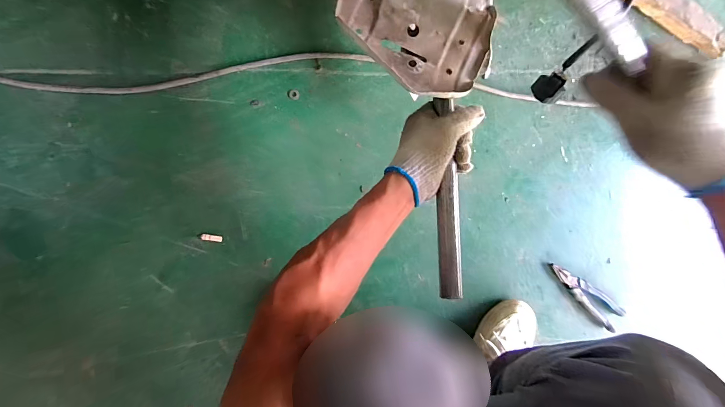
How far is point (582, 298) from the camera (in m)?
0.68
